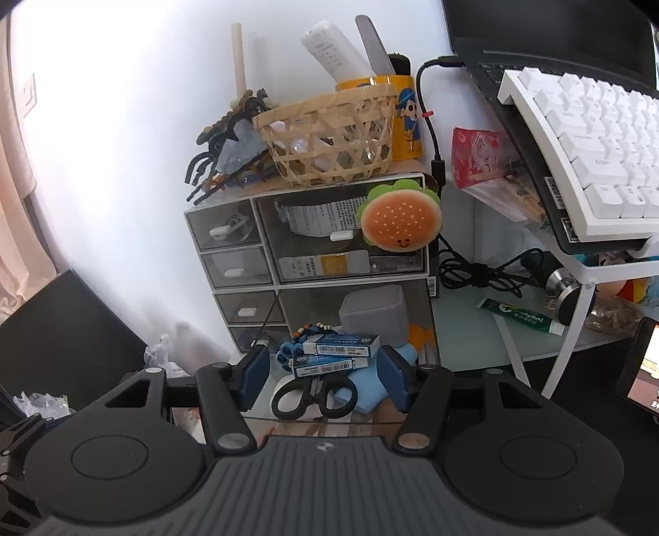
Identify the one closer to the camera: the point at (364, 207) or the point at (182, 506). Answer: point at (182, 506)
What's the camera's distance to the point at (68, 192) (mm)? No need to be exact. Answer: 463
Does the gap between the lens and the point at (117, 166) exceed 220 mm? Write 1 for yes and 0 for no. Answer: 1
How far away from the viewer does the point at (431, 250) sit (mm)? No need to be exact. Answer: 343
